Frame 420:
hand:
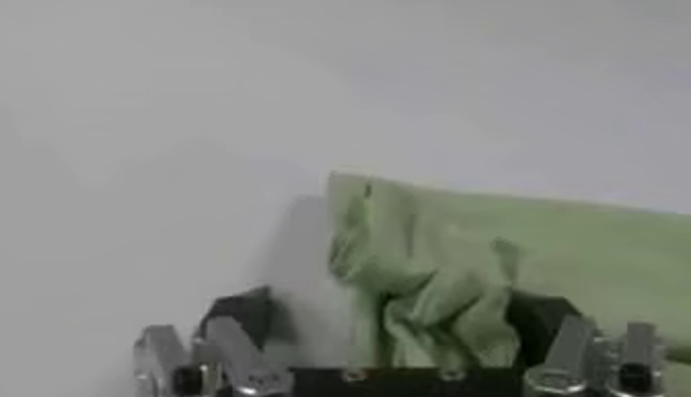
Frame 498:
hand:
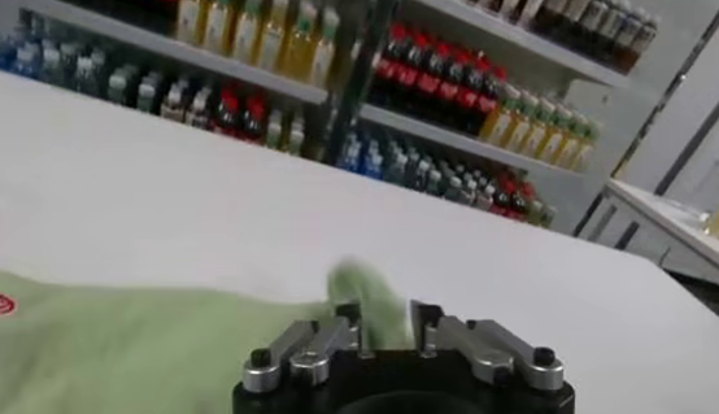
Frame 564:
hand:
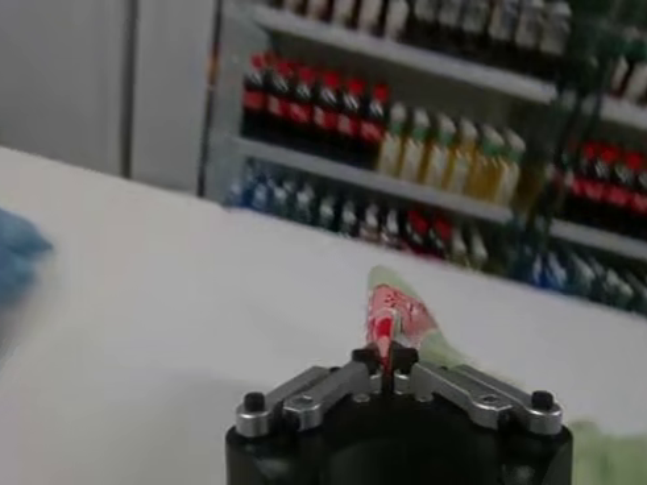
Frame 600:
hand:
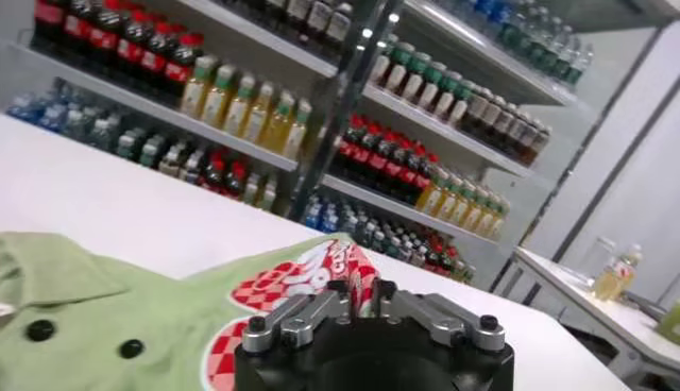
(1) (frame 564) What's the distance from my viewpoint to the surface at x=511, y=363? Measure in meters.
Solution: The surface at x=511, y=363 has a depth from the camera of 0.440 meters.
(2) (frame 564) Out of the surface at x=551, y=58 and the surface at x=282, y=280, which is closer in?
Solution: For the surface at x=551, y=58 versus the surface at x=282, y=280, closer to the camera is the surface at x=282, y=280.
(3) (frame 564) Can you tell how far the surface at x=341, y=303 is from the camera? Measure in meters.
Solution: The depth of the surface at x=341, y=303 is 0.475 meters.
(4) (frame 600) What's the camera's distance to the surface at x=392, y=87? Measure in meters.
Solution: The scene depth at the surface at x=392, y=87 is 1.291 meters.
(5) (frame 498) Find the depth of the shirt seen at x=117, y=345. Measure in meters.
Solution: The image puts the shirt seen at x=117, y=345 at a depth of 0.250 meters.
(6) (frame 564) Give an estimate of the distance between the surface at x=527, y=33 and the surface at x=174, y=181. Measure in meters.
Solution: As the crow flies, the surface at x=527, y=33 to the surface at x=174, y=181 is 1.583 meters.
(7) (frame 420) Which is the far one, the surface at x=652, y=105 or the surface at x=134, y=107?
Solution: Of the surface at x=652, y=105 and the surface at x=134, y=107, the one sitting further away is the surface at x=652, y=105.
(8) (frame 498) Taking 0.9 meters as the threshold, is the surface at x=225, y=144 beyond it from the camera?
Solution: no
